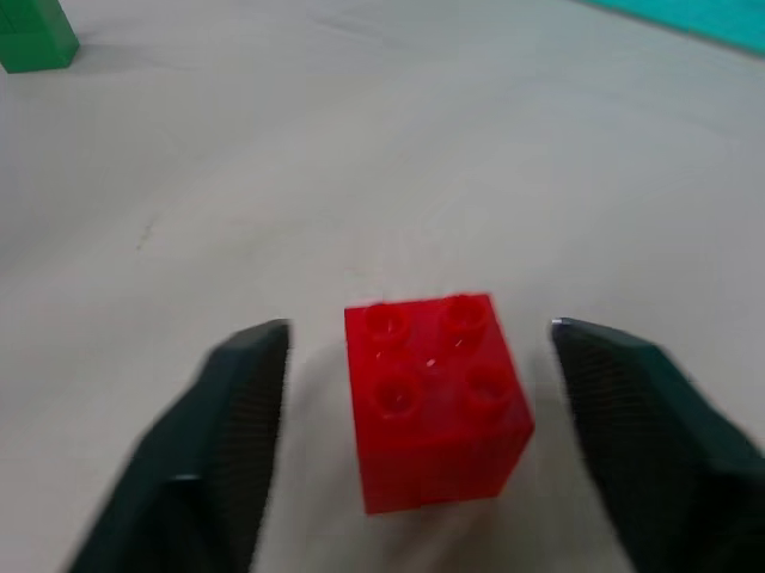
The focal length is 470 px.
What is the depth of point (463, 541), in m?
0.10
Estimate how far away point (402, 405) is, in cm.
8.2
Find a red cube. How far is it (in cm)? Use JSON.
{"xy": [438, 398], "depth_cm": 8.3}
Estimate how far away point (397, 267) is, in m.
0.15
